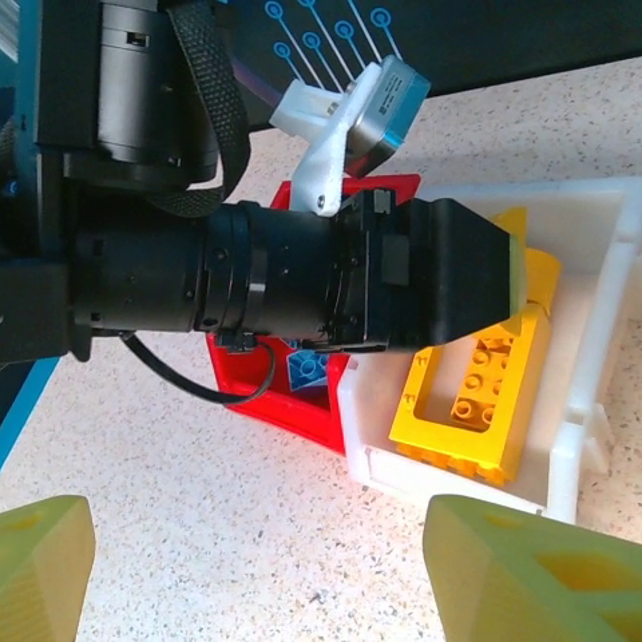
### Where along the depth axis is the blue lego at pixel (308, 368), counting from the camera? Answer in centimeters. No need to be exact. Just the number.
39

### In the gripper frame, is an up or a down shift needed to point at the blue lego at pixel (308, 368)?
down

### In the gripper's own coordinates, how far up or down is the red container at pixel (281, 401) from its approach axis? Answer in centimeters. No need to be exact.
13 down

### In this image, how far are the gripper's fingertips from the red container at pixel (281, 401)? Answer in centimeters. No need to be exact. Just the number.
27

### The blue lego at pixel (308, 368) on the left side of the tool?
no

